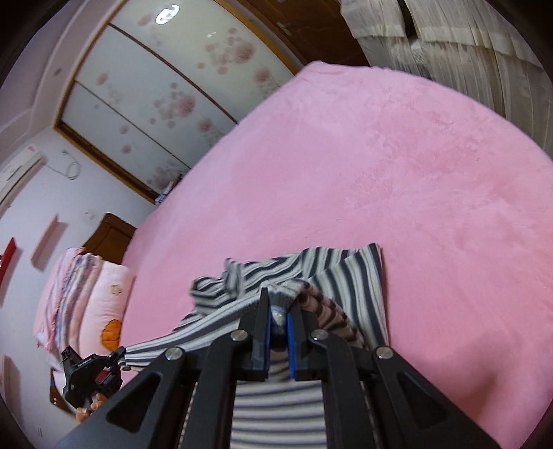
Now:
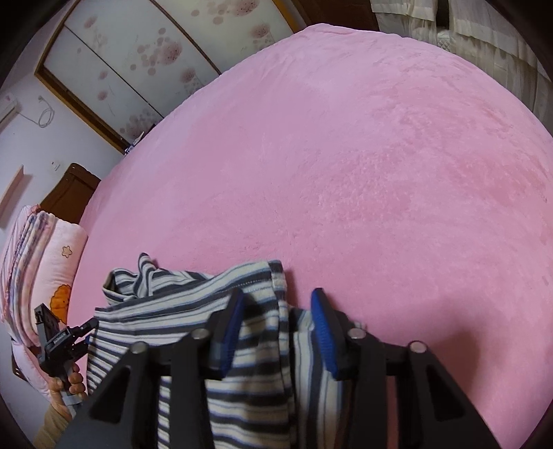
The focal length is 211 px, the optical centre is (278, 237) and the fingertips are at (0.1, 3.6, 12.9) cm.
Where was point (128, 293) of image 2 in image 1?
[217, 290]
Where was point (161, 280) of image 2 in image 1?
[251, 266]
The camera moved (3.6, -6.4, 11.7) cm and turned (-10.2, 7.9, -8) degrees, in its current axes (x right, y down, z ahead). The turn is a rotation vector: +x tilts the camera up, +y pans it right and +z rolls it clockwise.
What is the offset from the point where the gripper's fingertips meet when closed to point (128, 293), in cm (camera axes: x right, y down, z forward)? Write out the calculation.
Match in image 1: (217, 290)
Lens distortion: too large to triangulate
Depth ≈ 22.3 cm
Right of the camera ≈ -20.0 cm
Down from the camera ≈ 7.5 cm
Offset = (right, down, depth) − fingertips = (-20.0, 7.5, 22.3) − (0.1, 3.6, 12.9) = (-20.1, 3.9, 9.4) cm
Would the fingertips close on that exact spot? no
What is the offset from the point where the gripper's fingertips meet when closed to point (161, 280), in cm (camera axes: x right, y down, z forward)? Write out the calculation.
Match in image 1: (251, 266)
Lens distortion: too large to triangulate
Depth ≈ 18.5 cm
Right of the camera ≈ -11.7 cm
Down from the camera ≈ 4.4 cm
Offset = (right, down, depth) − fingertips = (-11.7, 4.4, 18.5) − (0.1, 3.6, 12.9) = (-11.8, 0.8, 5.6) cm
Would the fingertips close on that exact spot? no
